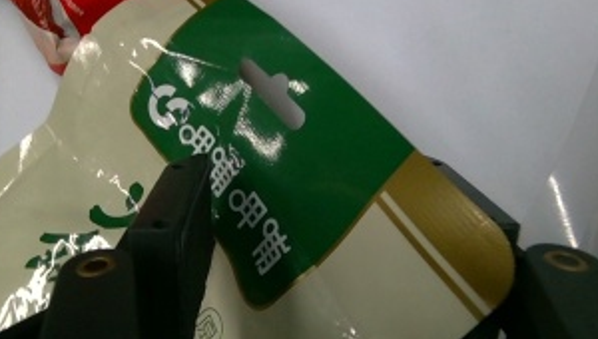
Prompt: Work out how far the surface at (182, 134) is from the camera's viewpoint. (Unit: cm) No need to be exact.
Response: Around 11 cm

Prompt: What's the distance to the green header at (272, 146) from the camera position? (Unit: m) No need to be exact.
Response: Around 0.10 m

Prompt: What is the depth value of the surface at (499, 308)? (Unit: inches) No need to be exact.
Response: Around 3 in

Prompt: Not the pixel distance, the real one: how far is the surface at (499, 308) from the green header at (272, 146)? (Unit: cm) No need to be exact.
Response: Around 5 cm

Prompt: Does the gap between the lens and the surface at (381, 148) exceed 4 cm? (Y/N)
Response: Y

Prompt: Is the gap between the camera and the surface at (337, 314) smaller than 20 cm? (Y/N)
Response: Y

